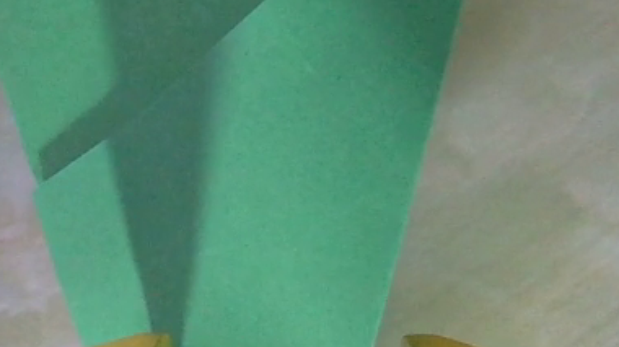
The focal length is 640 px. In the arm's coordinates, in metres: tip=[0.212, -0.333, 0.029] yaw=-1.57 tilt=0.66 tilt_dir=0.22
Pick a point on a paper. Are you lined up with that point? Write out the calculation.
Paper: at (245, 62)
Where the gripper would land if it went straight down: (294, 316)
Gap right in the picture: about -0.009 m
Gap up in the picture: about 0.042 m
Picture right, in the arm's axes = (cos(yaw), sin(yaw)) = (cos(-1.57), sin(-1.57)) = (0.001, -1.000)
Picture up, in the arm's axes = (-sin(yaw), cos(yaw)) = (1.000, 0.001)
Move = gap right * picture right + gap up * picture up = -0.009 * (0.001, -1.000) + 0.042 * (1.000, 0.001) = (0.042, 0.009) m
Target = tip + move = (0.212, -0.333) + (0.042, 0.009) = (0.254, -0.324) m
Length of the move = sqrt(0.042^2 + 0.009^2) = 0.043 m
Lined up (within 0.02 m)? 0.043 >= 0.02, so no
